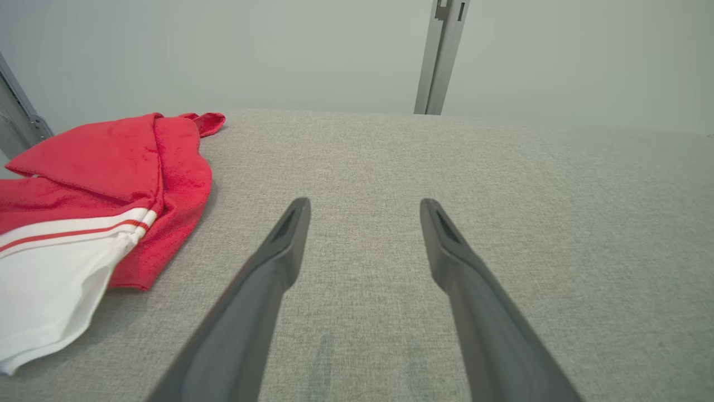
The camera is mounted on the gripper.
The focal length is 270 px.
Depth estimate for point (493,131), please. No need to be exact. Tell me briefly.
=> Looks like 15 inches.
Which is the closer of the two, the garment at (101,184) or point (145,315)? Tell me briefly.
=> It looks like point (145,315) is nearer.
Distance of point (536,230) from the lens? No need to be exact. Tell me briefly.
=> The depth is 9 inches.
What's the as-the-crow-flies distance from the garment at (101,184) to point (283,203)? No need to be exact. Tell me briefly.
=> Somewhere around 5 inches.
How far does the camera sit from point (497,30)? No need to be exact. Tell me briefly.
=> Somewhere near 24 inches.
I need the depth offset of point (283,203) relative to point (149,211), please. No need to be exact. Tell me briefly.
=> That's about 2 inches.
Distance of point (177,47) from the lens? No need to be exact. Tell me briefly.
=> About 23 inches from the camera.
